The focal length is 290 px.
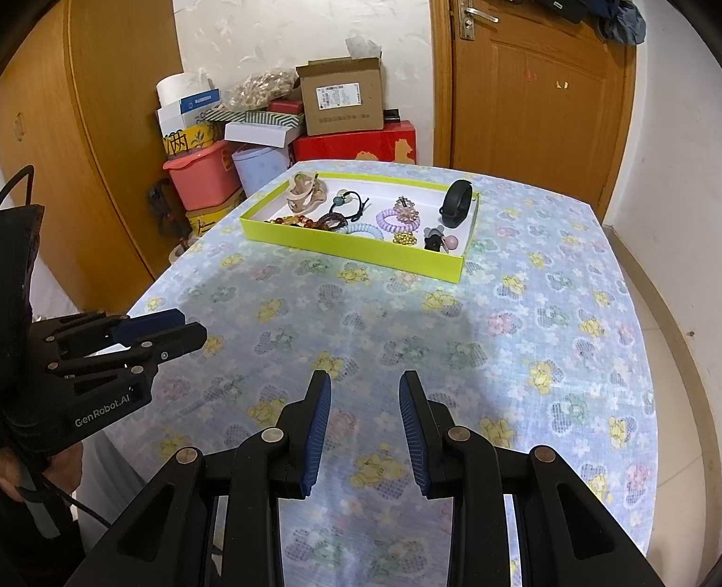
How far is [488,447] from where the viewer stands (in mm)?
67

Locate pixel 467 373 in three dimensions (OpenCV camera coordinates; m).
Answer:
(0.080, 0.060, 0.201)

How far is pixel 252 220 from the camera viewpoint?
1.096ft

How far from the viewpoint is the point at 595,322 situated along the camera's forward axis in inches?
8.49

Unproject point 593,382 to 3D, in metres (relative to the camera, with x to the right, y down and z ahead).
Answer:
(0.196, 0.072, 0.175)

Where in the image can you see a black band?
(456, 204)

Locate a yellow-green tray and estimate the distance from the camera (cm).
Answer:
[346, 247], 29.7 cm

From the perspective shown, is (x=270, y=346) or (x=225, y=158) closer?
(x=270, y=346)

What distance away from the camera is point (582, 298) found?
0.24m

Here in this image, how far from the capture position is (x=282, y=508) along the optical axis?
14.0 cm

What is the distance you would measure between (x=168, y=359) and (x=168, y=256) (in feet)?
3.00

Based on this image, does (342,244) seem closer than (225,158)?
Yes

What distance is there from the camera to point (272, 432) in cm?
7.5

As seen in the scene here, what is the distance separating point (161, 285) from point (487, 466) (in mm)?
395

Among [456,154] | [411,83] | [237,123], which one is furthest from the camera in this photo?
[456,154]

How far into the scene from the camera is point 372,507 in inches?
5.50

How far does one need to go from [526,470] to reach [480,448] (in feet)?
0.06

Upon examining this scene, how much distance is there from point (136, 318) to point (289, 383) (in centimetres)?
12.5

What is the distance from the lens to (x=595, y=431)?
5.73 inches
